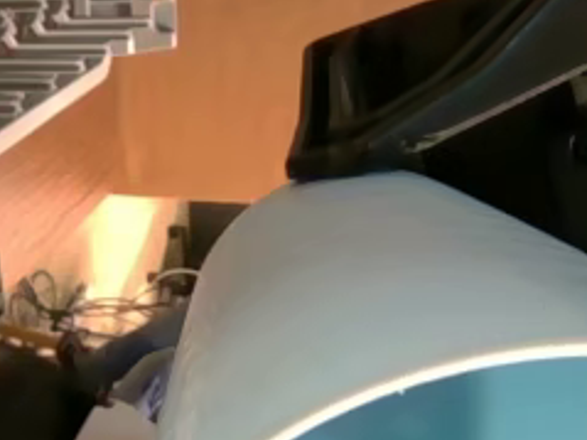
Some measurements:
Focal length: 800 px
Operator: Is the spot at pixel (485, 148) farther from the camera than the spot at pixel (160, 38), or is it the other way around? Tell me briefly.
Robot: The more distant is the spot at pixel (160, 38).
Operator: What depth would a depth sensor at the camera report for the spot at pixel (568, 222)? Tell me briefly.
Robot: Estimated at 18.5 cm.
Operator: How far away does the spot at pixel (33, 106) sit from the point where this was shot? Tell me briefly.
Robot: Looks like 58.8 cm.
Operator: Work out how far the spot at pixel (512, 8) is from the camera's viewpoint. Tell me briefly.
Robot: Somewhere near 16.4 cm.
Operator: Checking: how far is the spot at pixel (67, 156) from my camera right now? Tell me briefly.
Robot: Roughly 77.2 cm.
